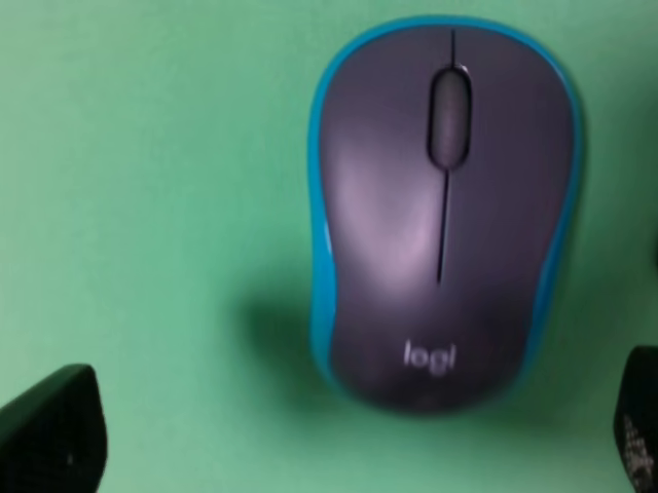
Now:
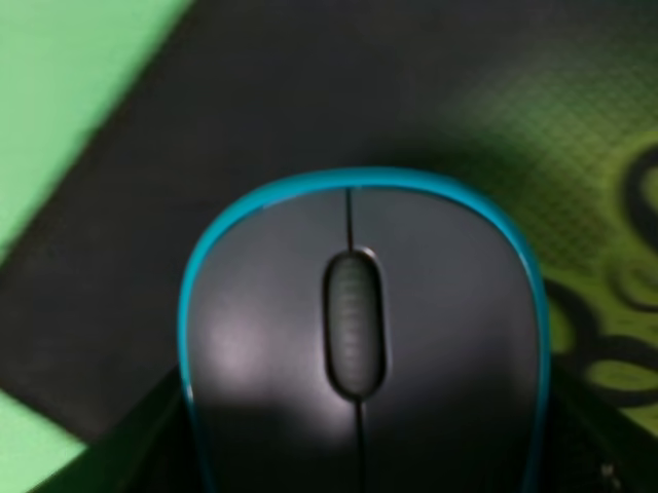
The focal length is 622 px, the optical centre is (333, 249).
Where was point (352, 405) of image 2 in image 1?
moved
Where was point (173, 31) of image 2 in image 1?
out of view
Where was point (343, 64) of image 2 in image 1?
out of view
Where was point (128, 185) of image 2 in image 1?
out of view
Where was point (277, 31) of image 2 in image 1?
out of view
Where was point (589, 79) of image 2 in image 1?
out of view
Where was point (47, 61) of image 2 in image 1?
out of view
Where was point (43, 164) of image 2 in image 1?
out of view
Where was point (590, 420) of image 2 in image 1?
on the gripper
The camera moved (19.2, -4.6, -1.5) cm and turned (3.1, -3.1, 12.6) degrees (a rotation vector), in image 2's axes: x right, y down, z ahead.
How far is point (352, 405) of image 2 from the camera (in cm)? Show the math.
Same point in image 1: it moved, so can't triangulate
Estimated depth ≈ 8.7 cm
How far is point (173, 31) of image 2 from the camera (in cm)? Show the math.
Same point in image 1: out of view, so can't triangulate
Estimated depth ≈ 14.3 cm
